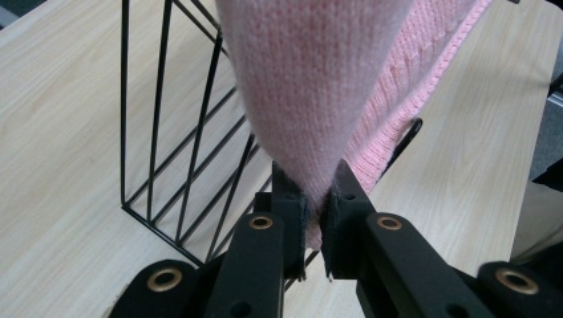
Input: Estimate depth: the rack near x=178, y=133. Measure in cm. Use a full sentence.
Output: Seen from the camera, the rack near x=178, y=133 lies at a depth of 30.5 cm.
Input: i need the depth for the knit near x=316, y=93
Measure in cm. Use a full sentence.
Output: The picture puts the knit near x=316, y=93 at a depth of 6.7 cm.
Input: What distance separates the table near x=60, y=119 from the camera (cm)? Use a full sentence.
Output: Along the camera's viewing axis, the table near x=60, y=119 is 29.8 cm out.
